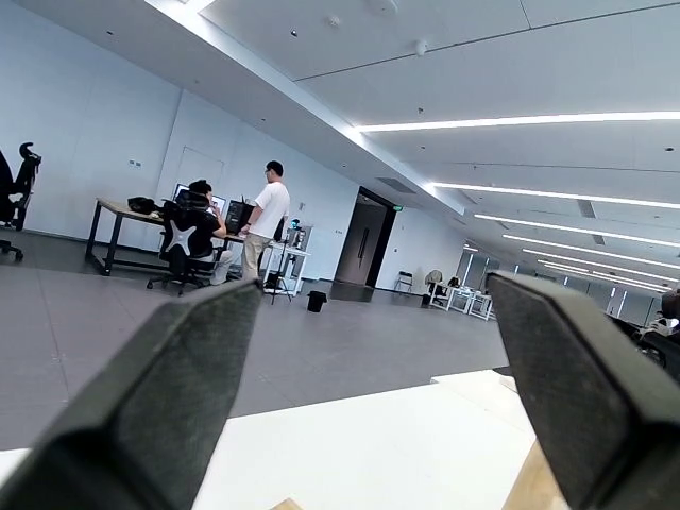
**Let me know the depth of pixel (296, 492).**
It's roughly 0.365 m from the lens.

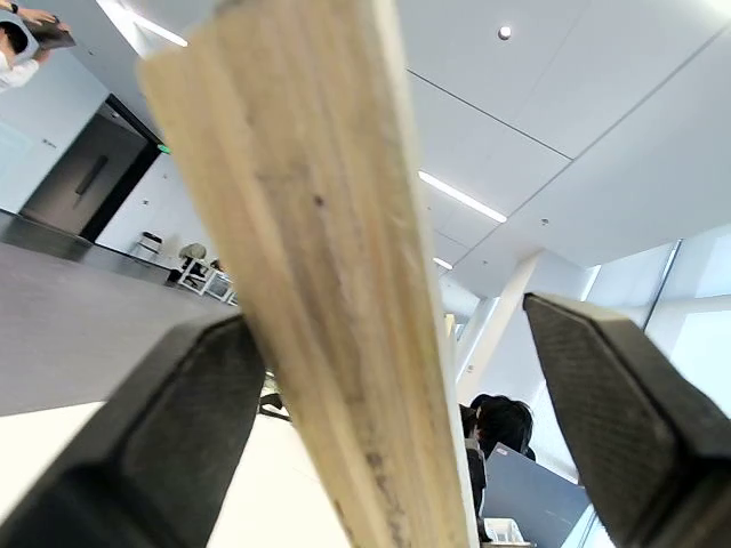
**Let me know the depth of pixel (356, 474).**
It's roughly 0.090 m from the lens.

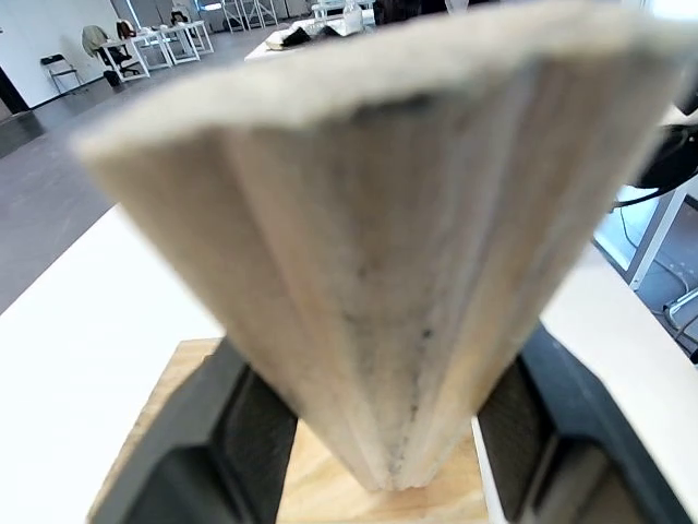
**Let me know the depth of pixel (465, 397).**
It's roughly 0.068 m from the lens.

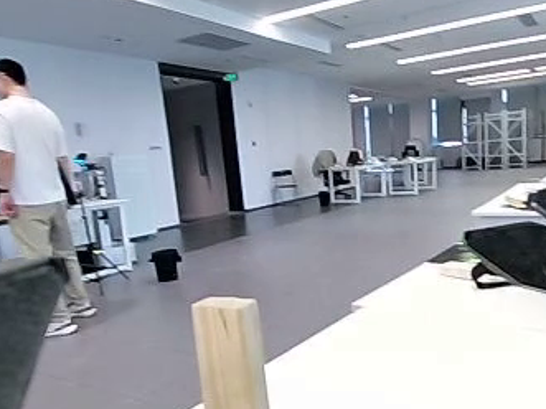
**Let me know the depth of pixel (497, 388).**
It's roughly 0.522 m from the lens.

